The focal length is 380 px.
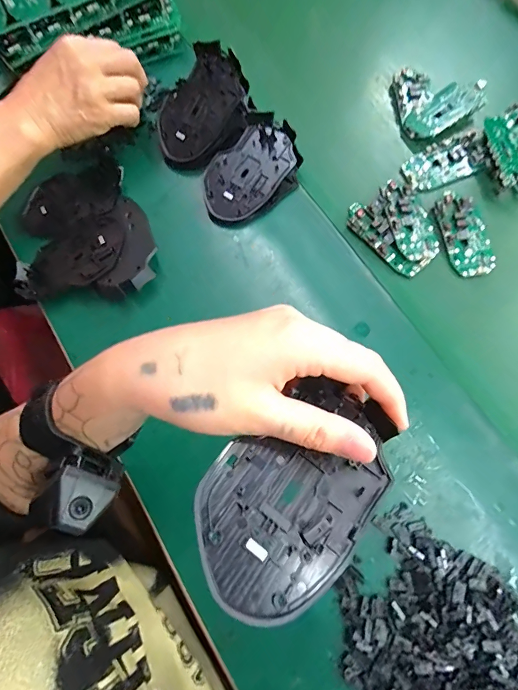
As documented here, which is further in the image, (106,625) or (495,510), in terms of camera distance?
(495,510)

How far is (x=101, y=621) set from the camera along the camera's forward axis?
0.792ft

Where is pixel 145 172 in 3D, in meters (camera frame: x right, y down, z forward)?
(-0.126, -0.192, 0.416)

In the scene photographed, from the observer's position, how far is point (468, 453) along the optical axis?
1.075 ft

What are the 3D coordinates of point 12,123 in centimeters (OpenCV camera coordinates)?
(-22.4, -20.2, 34.2)

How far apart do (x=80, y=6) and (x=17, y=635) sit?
55.8cm

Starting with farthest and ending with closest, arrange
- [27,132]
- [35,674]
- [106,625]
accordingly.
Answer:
[27,132] → [106,625] → [35,674]

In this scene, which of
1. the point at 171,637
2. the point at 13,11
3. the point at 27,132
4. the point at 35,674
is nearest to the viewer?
the point at 35,674

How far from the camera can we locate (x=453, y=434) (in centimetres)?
33.3

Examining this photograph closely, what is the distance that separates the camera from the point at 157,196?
407mm

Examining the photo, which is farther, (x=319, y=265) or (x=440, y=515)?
(x=319, y=265)

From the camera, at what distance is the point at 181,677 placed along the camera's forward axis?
272 mm

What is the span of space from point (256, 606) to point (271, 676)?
0.203 meters

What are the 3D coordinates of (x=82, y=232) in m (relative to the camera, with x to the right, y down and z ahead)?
(-0.186, -0.118, 0.396)

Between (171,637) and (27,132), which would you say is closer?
(171,637)

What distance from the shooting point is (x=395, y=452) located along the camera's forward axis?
334mm

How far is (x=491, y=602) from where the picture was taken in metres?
0.292

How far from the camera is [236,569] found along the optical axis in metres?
0.162

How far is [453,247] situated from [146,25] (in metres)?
0.434

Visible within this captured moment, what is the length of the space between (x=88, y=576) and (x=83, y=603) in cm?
3.3

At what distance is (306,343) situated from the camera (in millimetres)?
171

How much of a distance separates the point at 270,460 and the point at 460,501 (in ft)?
0.733

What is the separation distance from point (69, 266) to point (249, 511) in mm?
319
